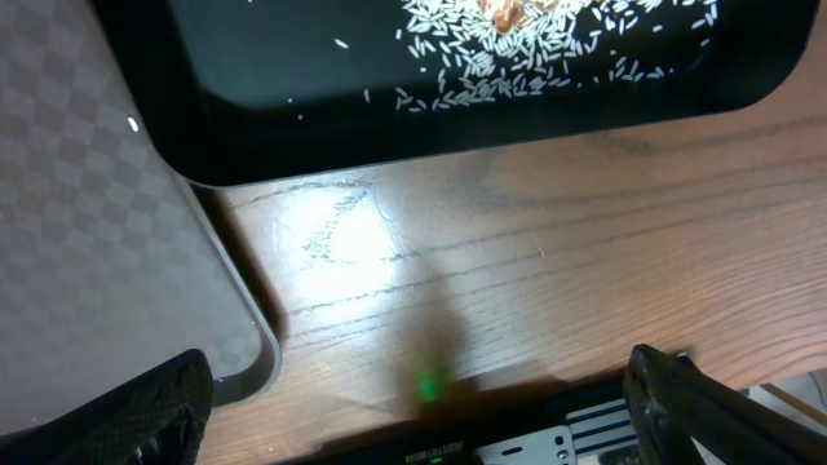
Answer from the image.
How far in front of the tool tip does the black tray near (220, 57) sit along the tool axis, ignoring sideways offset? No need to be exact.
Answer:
0.13 m
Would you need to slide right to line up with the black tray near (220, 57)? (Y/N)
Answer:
N
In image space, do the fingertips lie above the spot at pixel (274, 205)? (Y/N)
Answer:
N
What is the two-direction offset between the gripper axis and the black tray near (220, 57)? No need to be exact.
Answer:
left by 0.09 m / up by 0.06 m
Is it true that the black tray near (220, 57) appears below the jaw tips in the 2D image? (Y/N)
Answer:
N
